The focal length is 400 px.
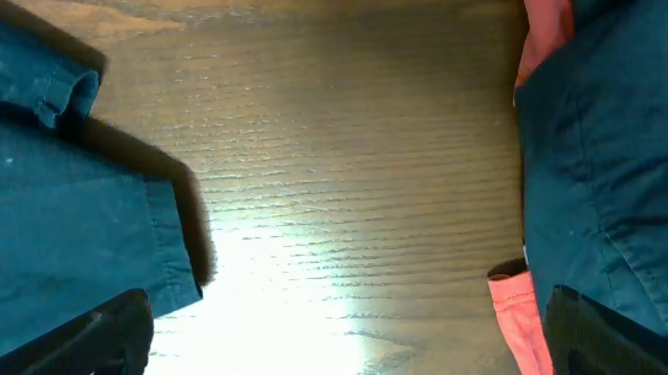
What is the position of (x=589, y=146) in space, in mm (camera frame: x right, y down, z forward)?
(119, -19, 181)

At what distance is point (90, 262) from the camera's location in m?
0.207

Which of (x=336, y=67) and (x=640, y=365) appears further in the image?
(x=336, y=67)

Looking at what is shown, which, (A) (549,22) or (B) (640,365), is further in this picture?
(A) (549,22)

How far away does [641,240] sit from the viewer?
0.185m

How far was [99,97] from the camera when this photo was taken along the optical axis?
201mm

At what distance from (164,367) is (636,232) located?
9.92 inches

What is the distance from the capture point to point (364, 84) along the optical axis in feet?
0.662

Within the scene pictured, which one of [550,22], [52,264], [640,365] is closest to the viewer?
[640,365]

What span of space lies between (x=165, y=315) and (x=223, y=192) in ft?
0.244

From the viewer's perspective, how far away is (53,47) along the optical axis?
196mm

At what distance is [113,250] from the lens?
0.205m

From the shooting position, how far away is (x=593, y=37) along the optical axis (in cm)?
17.1

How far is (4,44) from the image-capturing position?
0.191 meters

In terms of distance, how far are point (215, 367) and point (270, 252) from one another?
0.072 m

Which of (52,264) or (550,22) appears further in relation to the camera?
(52,264)

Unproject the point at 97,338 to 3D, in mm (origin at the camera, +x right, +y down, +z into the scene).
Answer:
(-46, 29, 80)

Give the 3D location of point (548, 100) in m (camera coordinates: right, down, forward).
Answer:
(0.099, -0.041, 0.180)

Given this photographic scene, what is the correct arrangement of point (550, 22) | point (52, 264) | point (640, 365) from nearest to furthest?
point (640, 365) < point (550, 22) < point (52, 264)

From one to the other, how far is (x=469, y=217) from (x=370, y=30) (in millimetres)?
111

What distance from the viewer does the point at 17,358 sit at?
0.066 m

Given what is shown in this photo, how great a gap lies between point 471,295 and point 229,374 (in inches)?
5.54

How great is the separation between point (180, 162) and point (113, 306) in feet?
0.428
